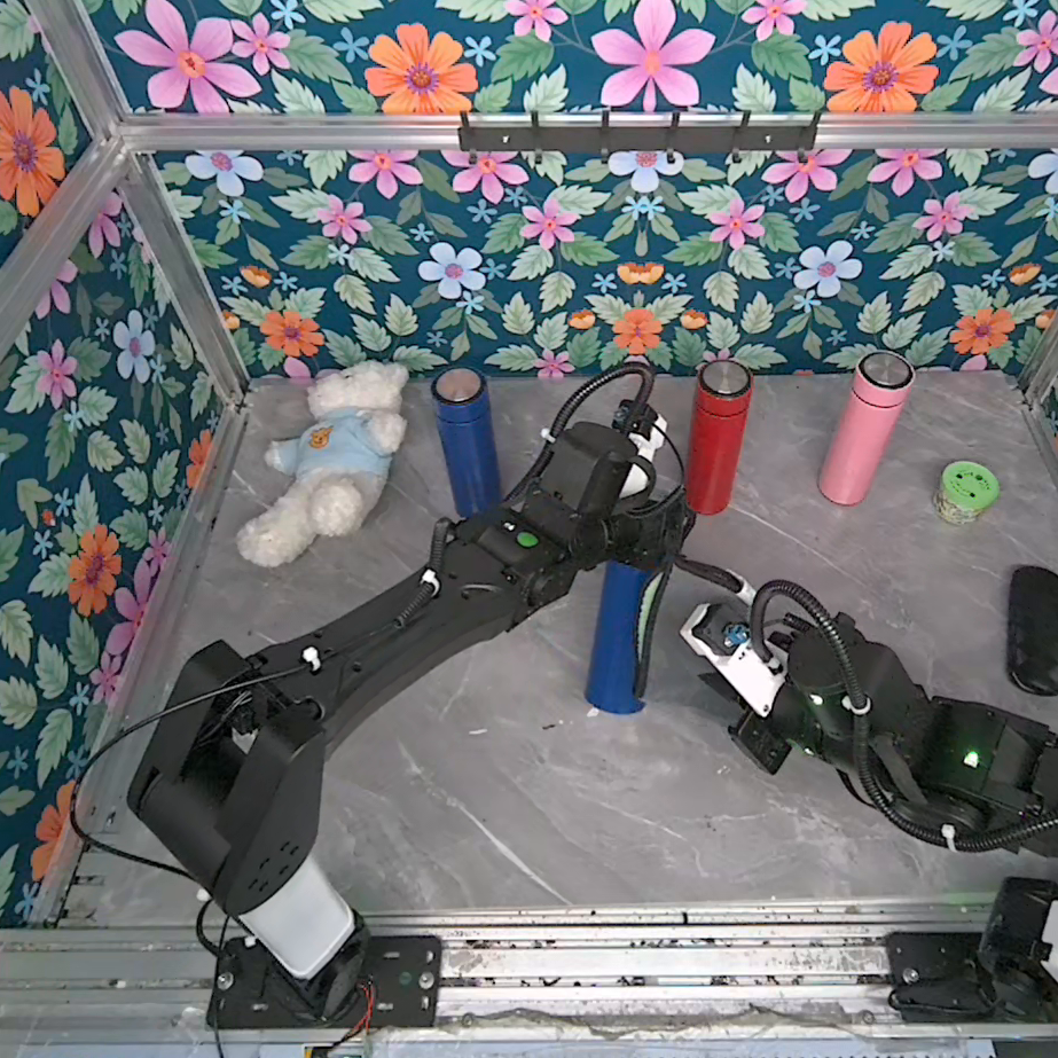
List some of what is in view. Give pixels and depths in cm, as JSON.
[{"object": "black hook rail", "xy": [534, 139], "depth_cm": 93.6}, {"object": "pink thermos", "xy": [883, 379], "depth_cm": 93.3}, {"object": "green round lid container", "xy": [966, 488], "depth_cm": 104.5}]
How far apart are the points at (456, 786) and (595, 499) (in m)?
0.397
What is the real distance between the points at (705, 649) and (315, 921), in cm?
34.4
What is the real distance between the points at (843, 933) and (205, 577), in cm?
81.0
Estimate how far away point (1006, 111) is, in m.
0.947
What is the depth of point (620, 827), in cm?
84.5
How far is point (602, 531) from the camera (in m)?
0.703
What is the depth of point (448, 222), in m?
1.059
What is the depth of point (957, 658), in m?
0.957
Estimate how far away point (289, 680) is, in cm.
47.1
